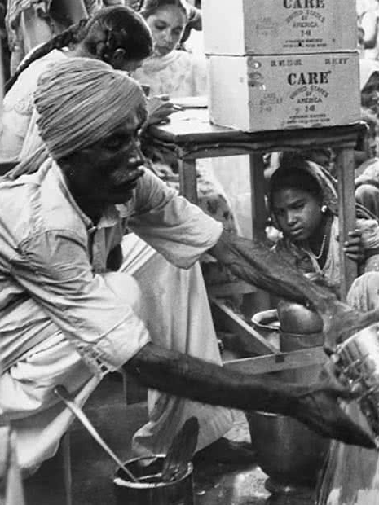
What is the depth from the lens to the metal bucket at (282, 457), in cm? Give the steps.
Opposite edges: (251, 442), (329, 442)
True size parallel to the image plane ≈ 28.1 cm
Apparent size = 329 - 251 = 78 px
Focal length ≈ 1210 px
Distance from the camera = focal length × true size / apparent size = 1210 × 28.1 / 78 = 435.9 cm
